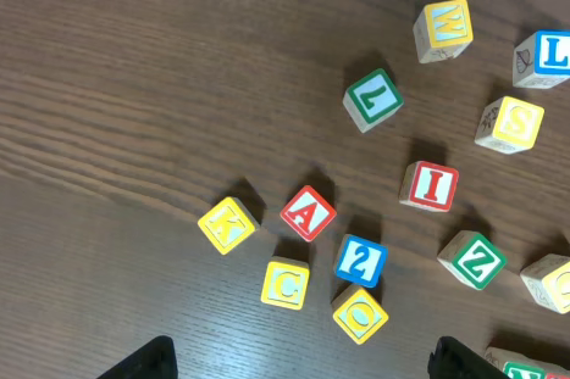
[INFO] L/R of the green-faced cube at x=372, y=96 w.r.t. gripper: Right.
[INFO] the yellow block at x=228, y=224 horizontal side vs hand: Left.
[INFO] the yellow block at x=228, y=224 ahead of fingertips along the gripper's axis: 0.18m.
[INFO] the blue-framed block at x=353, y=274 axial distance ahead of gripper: 0.16m.
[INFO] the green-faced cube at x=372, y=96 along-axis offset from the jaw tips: 0.21m.
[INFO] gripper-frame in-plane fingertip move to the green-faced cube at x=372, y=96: Right 0.05m and up 0.03m.
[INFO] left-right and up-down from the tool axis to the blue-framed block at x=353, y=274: Right 0.04m and down 0.08m.
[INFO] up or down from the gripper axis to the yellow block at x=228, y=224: Down.
